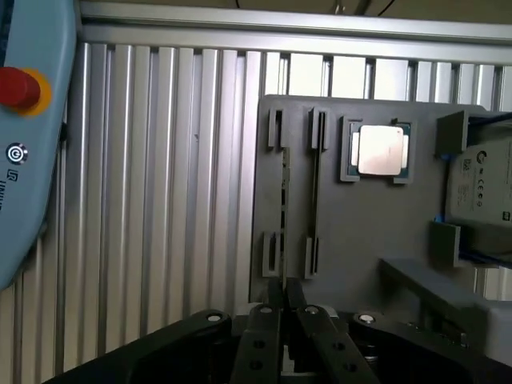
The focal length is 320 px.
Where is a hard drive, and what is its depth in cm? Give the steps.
Pixel: (480, 184)
Opposite edges: (479, 144), (479, 222)
Size in pixels = 222 - 144 = 78 px
Actual size: about 6.1 cm
Distance from the camera = focal length * actual size / size in pixels = 320 * 6.1 / 78 = 25.0 cm
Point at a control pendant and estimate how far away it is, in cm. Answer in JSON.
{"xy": [24, 120], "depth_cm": 24.7}
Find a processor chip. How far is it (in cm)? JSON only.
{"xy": [382, 150], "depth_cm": 27.1}
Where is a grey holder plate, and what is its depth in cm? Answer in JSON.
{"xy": [360, 232], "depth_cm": 28.7}
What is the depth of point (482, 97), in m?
0.29
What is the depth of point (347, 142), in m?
0.27
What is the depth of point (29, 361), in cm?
29.7
